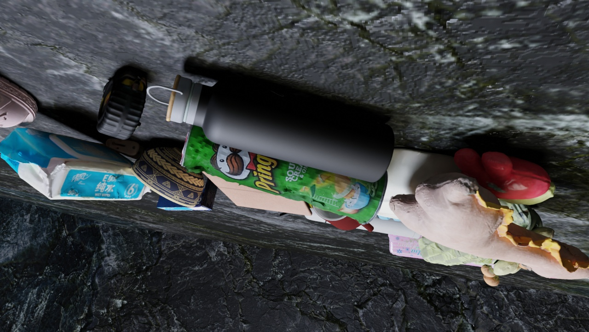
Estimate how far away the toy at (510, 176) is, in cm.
46.1
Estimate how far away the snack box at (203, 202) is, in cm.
76.2
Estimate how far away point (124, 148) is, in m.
0.657
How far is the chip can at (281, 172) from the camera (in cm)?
47.3
